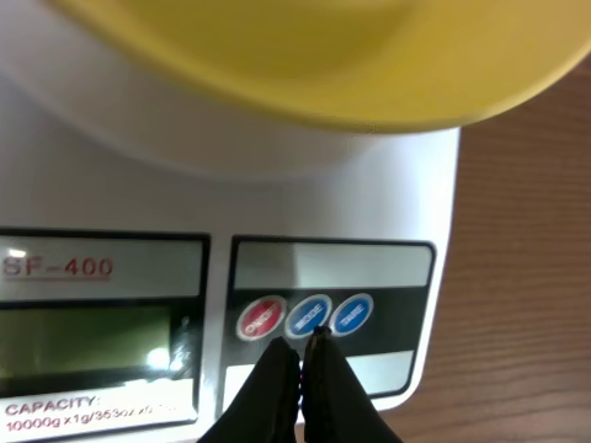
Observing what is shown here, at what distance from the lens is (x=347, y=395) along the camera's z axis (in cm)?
6.7

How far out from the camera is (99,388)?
0.336 feet

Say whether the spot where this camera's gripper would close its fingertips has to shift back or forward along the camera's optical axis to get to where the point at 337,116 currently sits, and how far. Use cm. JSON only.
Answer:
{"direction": "back", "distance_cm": 4.9}

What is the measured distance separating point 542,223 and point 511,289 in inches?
1.33

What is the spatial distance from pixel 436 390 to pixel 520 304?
2.19 inches

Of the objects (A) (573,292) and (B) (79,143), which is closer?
(B) (79,143)

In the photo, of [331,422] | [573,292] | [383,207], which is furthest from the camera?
[573,292]

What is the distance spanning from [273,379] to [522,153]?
0.500 feet

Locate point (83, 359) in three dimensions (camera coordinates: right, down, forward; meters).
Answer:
(-0.052, 0.034, 0.100)

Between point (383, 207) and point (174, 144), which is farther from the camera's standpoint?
point (383, 207)

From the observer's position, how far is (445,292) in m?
0.16

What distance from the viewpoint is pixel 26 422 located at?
0.321ft

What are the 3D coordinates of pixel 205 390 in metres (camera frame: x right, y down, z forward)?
(-0.025, 0.048, 0.113)

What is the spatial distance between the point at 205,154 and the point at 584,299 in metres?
0.20

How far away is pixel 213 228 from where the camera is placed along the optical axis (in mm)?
104

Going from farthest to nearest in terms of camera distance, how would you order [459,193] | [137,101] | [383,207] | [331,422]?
[459,193] > [383,207] > [137,101] > [331,422]

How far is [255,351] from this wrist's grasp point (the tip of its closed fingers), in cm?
2.4

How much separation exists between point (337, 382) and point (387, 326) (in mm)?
63

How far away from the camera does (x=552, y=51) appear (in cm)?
6.0

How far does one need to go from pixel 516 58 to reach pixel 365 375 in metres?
0.10

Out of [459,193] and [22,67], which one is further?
[459,193]

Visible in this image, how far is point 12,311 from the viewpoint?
92 millimetres

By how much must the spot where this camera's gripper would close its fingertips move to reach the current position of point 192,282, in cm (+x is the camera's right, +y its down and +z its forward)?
(-2.8, -1.8, 0.9)

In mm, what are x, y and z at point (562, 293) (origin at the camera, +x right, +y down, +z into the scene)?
(128, 34, 187)

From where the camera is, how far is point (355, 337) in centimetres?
12.6

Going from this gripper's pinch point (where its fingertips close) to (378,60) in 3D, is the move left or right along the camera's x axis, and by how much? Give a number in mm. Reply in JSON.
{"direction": "right", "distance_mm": 17}

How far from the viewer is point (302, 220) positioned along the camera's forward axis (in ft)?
0.37
